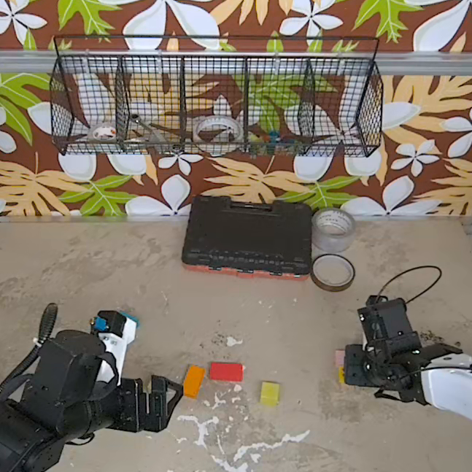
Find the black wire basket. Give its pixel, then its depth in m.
(139, 94), 0.991 m
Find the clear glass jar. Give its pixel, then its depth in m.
(331, 229), 1.202 m
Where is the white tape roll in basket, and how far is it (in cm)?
(210, 127), 99.8 cm
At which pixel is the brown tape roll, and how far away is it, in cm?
(330, 272), 112.0 cm
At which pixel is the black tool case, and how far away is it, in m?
(223, 235), 1.149 m
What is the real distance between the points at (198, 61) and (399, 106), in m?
0.41
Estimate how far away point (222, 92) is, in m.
0.98
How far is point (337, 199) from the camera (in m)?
1.23
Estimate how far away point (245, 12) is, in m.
0.90
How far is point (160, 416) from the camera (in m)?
0.65
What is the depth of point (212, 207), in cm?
119.4
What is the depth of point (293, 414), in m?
0.94
